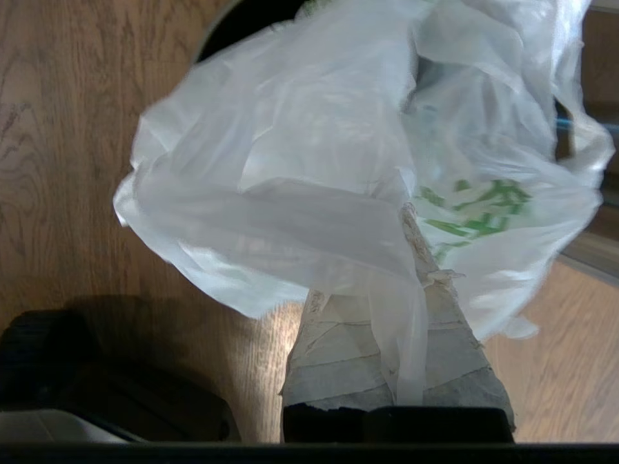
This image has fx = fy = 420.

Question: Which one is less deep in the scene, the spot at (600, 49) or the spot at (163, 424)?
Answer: spot at (163, 424)

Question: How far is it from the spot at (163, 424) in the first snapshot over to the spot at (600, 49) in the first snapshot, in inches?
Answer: 32.3

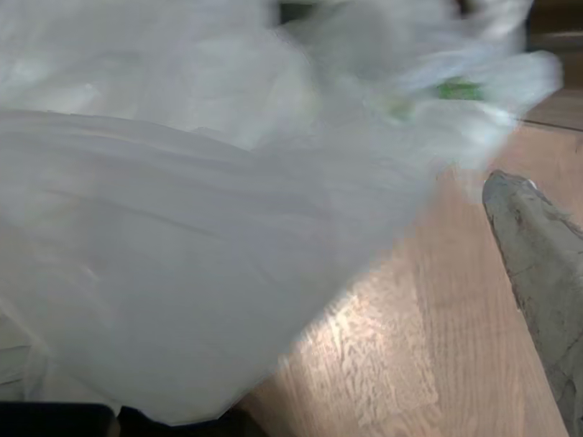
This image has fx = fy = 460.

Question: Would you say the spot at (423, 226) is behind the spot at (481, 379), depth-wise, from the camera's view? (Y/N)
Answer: N

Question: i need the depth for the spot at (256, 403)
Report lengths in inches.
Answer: 28.7

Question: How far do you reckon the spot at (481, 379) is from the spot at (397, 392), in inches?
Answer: 5.8

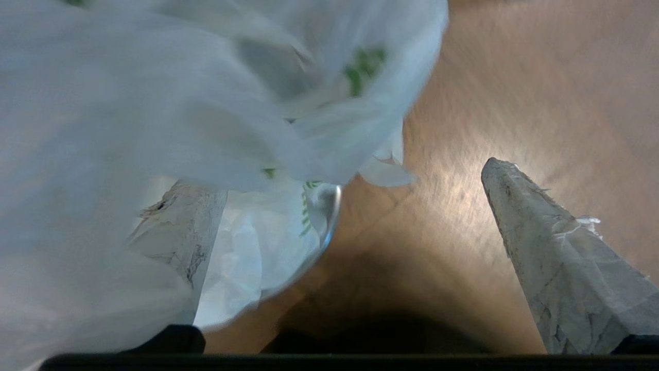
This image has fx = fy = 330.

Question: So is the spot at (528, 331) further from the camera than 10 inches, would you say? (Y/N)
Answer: Y

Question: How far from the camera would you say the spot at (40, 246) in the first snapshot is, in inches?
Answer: 23.7

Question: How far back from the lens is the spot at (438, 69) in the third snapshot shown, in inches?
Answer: 18.7

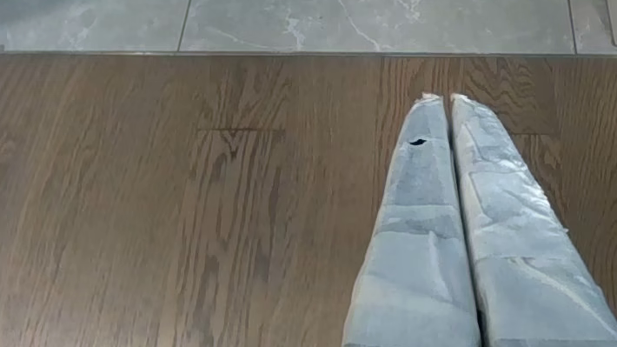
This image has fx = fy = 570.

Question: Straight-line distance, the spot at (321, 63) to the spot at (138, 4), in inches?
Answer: 13.0

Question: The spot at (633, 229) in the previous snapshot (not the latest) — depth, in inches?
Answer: 24.1

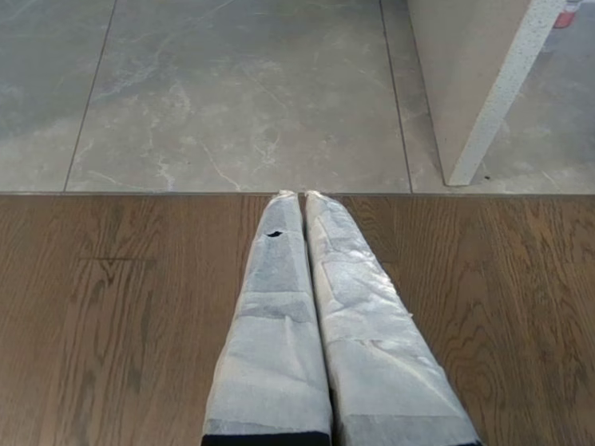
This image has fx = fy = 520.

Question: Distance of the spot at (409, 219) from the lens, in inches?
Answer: 35.0

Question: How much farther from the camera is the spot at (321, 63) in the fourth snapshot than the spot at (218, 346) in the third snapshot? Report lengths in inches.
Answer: 7.5

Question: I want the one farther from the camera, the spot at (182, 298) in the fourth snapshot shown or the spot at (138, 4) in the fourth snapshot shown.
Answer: spot at (138, 4) in the fourth snapshot shown

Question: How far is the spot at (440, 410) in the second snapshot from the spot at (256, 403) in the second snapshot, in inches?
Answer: 12.6

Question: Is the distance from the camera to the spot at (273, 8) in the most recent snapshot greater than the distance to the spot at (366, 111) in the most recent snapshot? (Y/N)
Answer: Y

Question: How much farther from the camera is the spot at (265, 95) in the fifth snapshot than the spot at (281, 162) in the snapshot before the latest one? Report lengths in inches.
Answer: 9.6

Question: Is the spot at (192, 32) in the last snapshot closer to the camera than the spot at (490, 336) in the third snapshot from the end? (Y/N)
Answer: N

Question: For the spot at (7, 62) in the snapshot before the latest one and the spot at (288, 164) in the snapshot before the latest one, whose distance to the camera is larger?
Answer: spot at (7, 62) in the snapshot before the latest one

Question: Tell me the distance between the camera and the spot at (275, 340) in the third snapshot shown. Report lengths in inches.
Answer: 25.7

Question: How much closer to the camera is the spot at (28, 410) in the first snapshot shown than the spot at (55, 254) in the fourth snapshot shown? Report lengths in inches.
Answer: 14.6

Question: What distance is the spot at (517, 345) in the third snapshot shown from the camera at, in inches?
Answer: 29.0

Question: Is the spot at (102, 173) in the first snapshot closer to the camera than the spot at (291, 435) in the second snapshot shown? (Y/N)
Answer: Y

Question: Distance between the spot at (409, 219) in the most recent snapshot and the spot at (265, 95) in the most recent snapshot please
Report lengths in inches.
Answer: 15.2

